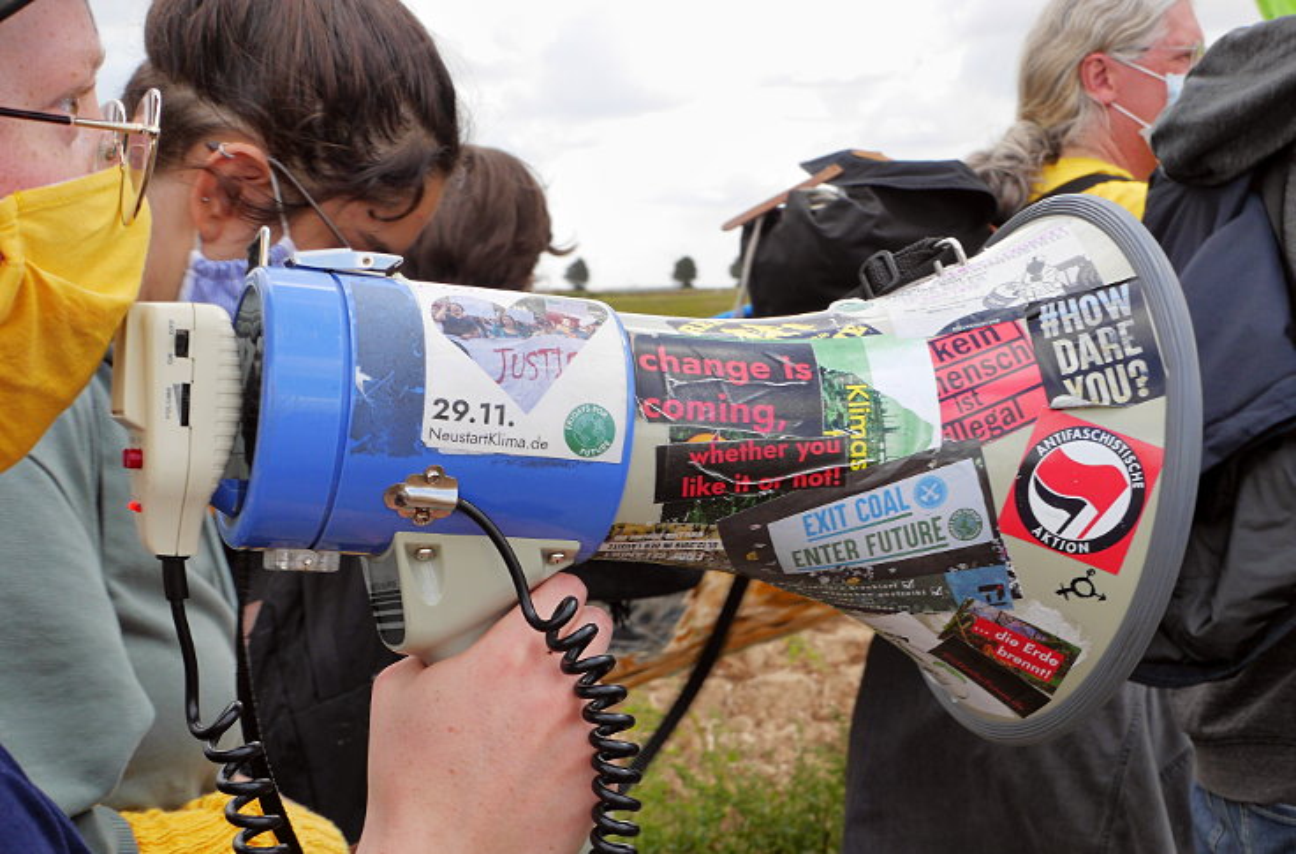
Q1. distance camera the eyeglasses near 296,187
(Unit: m)
A1. 1.25 m.

